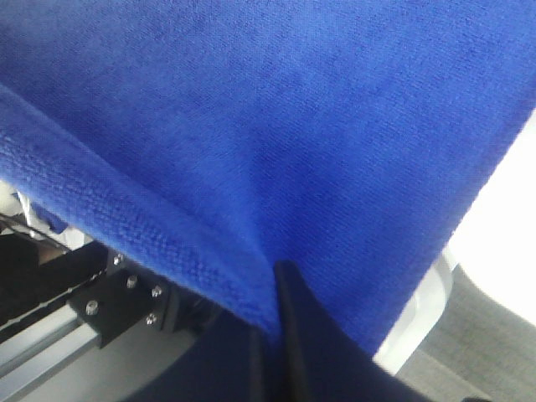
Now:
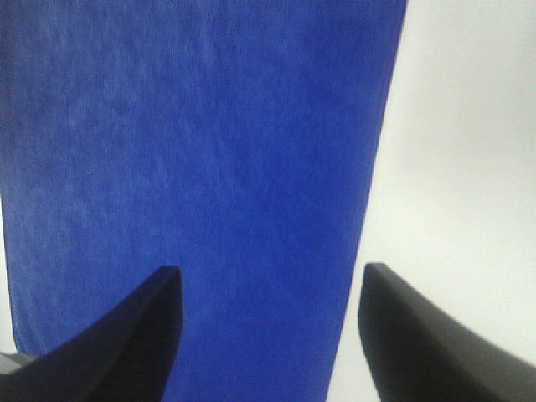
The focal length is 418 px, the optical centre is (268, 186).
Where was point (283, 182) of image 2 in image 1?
out of view
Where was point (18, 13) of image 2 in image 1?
out of view
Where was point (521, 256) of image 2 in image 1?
out of view
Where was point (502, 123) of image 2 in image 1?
out of view
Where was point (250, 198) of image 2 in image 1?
out of view
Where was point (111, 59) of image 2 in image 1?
out of view
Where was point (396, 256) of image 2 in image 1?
out of view
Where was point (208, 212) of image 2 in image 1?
out of view
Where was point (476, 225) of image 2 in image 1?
out of view
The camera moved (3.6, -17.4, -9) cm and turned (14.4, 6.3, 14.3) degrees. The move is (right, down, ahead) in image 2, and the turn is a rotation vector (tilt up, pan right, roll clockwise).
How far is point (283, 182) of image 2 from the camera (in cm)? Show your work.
Same point in image 1: out of view, so can't triangulate
Depth ≈ 28.6 cm
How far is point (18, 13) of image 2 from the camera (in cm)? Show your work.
Same point in image 1: out of view, so can't triangulate
Depth ≈ 33.0 cm
